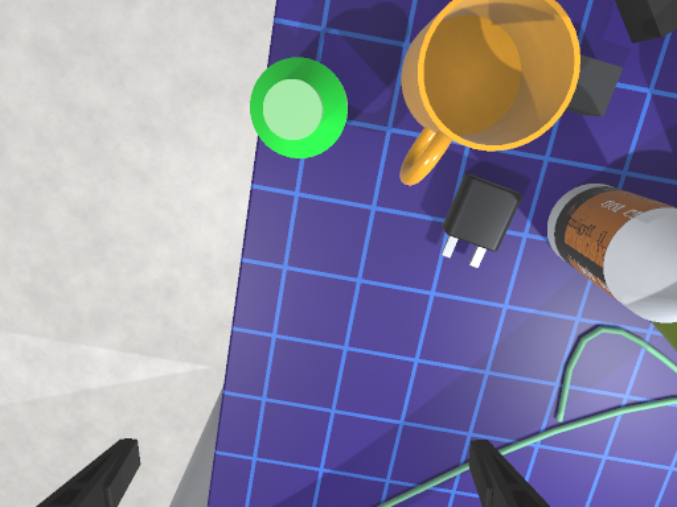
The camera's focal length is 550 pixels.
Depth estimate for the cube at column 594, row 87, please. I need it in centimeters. 35.0 cm from the camera.
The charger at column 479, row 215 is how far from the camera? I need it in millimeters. The depth is 380 mm.
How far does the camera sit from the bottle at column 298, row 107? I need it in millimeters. Depth: 278 mm.
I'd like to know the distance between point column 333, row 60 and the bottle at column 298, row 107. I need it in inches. approx 4.6 in
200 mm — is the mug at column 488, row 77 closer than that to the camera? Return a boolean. false
